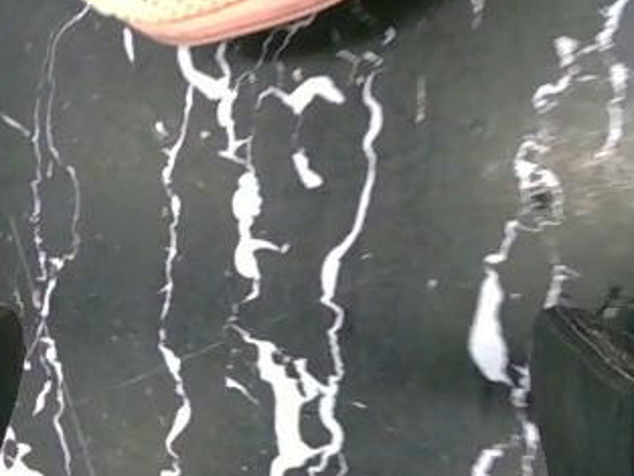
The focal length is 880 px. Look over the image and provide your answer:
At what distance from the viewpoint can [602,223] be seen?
20.5 cm

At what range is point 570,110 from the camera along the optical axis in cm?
20.7

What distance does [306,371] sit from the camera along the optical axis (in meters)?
0.236

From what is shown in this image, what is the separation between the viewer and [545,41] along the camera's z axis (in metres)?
0.210

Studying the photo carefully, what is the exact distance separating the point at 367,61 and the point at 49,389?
0.458ft

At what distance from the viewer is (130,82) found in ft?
0.846

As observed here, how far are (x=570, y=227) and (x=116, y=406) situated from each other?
0.141 metres

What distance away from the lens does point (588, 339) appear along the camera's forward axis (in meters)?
0.125

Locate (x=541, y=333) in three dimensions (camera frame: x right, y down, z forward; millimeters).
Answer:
(38, 16, 148)

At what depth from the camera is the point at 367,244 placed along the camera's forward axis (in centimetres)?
22.9

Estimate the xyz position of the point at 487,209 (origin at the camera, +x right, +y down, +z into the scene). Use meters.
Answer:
(0.042, -0.007, 0.216)

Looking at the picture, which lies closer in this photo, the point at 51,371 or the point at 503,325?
the point at 503,325

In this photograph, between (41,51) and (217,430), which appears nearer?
(217,430)

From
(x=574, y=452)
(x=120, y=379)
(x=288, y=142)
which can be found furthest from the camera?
(x=120, y=379)

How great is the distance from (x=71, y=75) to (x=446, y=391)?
0.478ft

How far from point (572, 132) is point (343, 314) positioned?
74 millimetres

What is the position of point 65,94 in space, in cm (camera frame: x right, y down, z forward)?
(-7.7, -4.4, 26.8)

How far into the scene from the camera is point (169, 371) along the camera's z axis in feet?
0.831

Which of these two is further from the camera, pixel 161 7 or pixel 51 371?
pixel 51 371

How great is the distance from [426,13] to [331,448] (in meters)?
0.116

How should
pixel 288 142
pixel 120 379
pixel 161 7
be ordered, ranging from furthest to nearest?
pixel 120 379 > pixel 288 142 > pixel 161 7

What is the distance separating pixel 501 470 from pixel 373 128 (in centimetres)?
9.1

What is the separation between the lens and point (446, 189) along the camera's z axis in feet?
0.722
